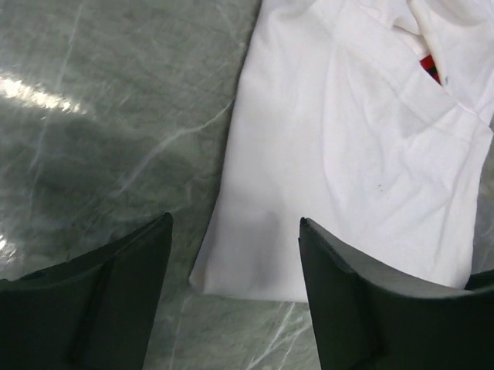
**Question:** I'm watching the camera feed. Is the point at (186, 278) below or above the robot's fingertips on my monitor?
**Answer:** Below.

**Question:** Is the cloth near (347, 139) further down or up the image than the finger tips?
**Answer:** Up.

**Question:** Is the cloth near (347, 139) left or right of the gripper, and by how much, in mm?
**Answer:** 78 millimetres right.

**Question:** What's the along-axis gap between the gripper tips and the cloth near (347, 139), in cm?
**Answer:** 8.4 centimetres.

